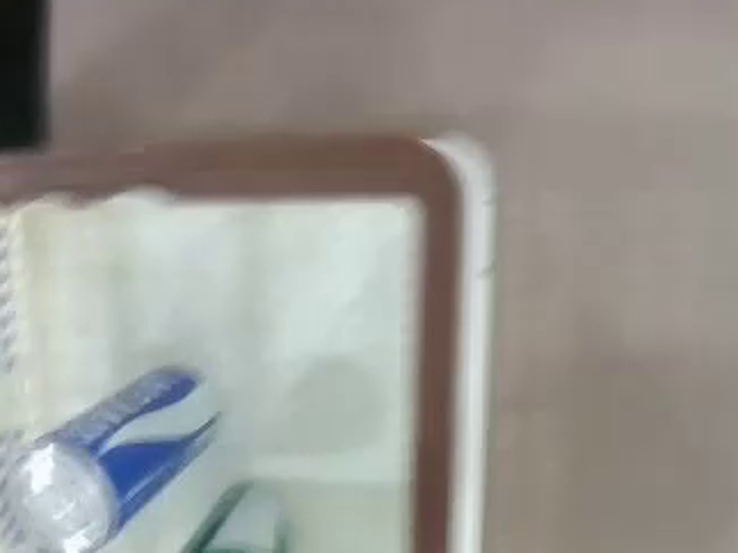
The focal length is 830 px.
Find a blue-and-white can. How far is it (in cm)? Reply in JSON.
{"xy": [87, 476], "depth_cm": 30.7}
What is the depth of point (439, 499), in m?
0.212
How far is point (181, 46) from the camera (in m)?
0.382
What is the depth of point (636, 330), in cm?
39.5
